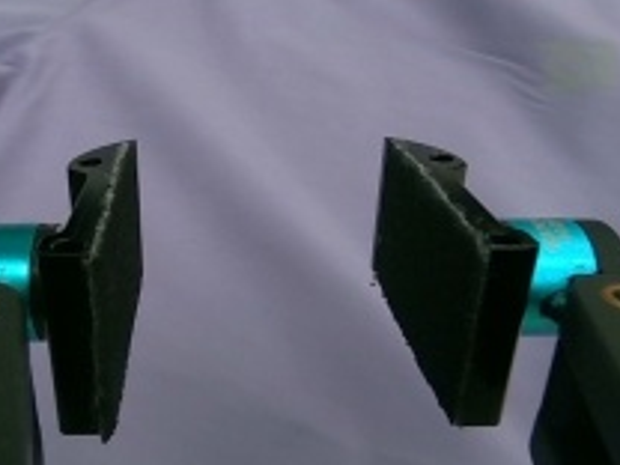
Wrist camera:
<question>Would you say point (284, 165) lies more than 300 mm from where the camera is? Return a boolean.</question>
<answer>false</answer>
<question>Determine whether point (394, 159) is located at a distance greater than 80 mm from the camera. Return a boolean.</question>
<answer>true</answer>
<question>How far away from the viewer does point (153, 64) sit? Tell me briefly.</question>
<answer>Maybe 222 mm.</answer>
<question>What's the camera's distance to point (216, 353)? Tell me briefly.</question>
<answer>Looks like 160 mm.</answer>
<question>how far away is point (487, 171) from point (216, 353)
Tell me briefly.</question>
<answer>About 96 mm, straight-line.</answer>
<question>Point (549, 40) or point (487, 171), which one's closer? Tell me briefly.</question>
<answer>Point (487, 171) is closer to the camera.</answer>
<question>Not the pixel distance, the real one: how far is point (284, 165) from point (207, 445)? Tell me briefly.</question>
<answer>Straight line: 87 mm.</answer>
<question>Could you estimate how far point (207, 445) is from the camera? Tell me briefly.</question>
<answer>Depth: 146 mm.</answer>
